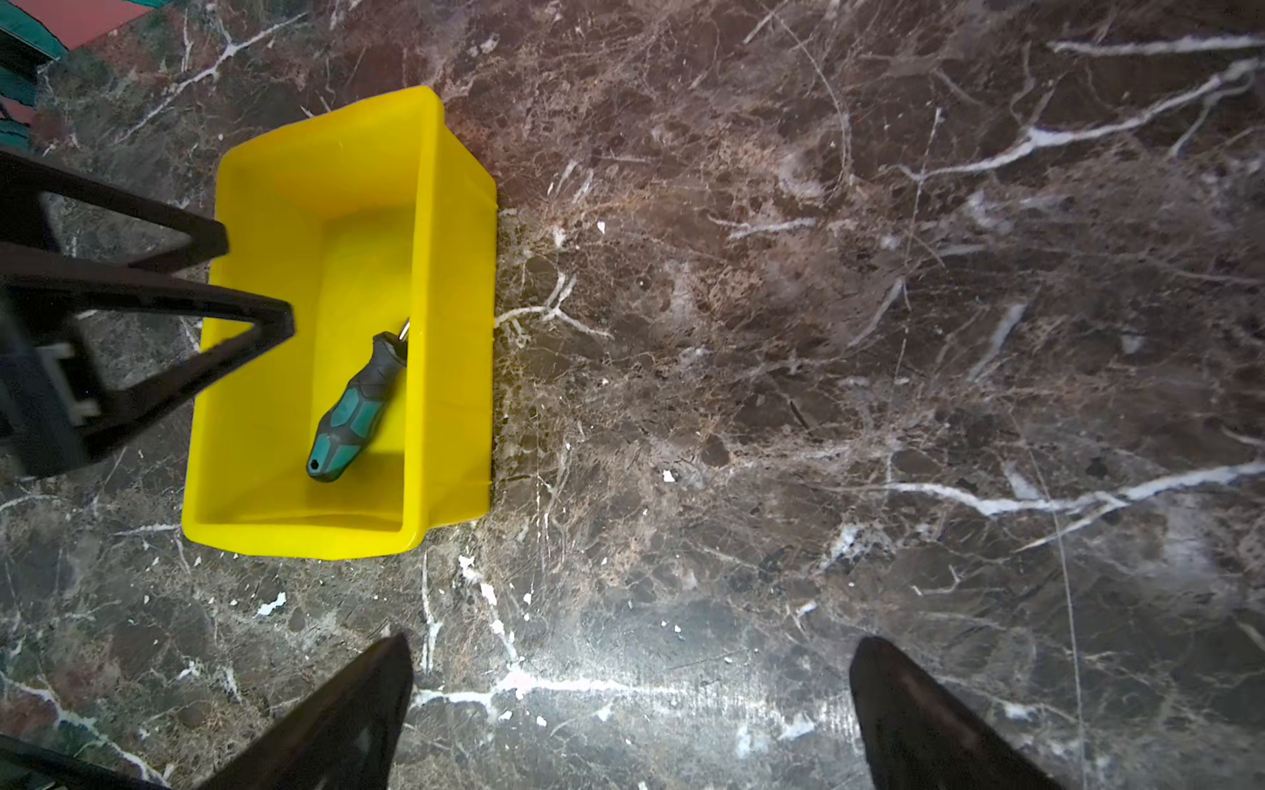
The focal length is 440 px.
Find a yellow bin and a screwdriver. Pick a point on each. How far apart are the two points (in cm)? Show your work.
Yellow bin: at (353, 199), depth ≈ 31.7 cm
Screwdriver: at (349, 423), depth ≈ 28.9 cm
Gap across the image ≈ 14.9 cm
Depth gap = 31.7 - 28.9 = 2.8 cm
Straight-line distance = sqrt(gap across the image^2 + depth gap^2) = sqrt(14.9^2 + 2.8^2) = 15.2 cm
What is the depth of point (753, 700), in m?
0.230
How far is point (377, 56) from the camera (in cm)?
37.1
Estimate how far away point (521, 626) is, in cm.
27.3
